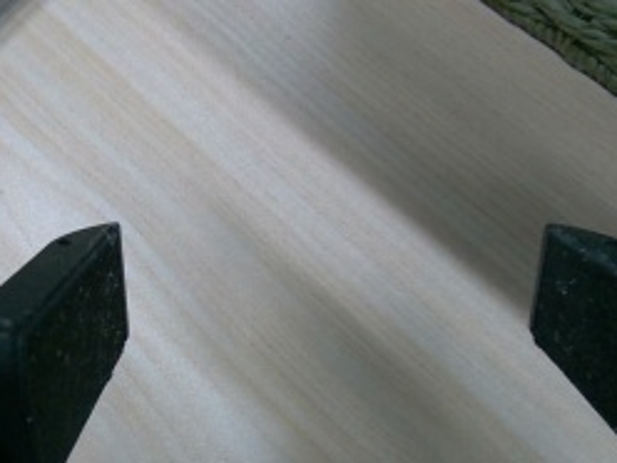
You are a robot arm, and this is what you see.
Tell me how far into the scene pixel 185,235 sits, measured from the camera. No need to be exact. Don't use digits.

one hundred forty-six millimetres

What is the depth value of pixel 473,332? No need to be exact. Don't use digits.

one hundred thirty-six millimetres

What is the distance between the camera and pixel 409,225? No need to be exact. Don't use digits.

one hundred forty-two millimetres

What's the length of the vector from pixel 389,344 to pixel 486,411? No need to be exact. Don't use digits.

twenty-seven millimetres

